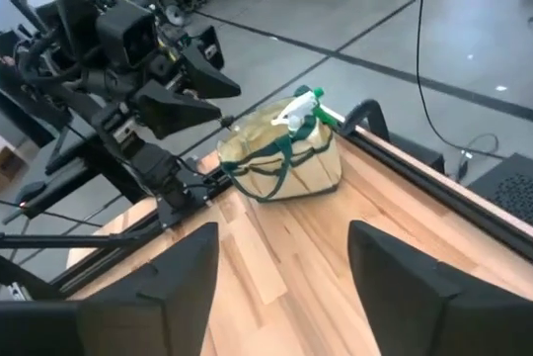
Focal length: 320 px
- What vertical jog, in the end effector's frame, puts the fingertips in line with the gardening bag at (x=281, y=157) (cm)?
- down by 8.9 centimetres
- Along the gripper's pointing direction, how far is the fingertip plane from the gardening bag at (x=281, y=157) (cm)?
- 38.9 centimetres
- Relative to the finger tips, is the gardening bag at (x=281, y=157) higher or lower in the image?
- higher
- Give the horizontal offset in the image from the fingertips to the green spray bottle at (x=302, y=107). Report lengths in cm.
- right by 6.4 centimetres
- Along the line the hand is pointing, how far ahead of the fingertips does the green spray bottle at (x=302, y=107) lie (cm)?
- 41.4 centimetres
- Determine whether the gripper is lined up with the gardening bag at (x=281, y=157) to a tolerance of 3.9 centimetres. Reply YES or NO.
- NO
